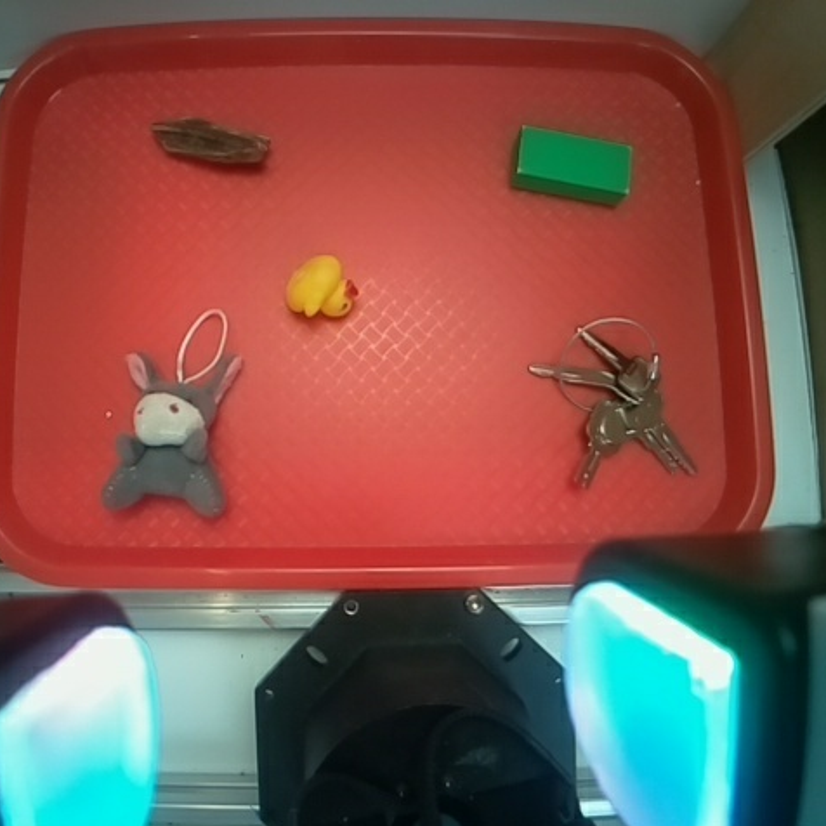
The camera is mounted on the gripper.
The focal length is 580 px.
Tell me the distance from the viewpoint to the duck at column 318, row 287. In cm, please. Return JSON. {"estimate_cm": 27.7}
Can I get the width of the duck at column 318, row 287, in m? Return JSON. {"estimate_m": 0.033}
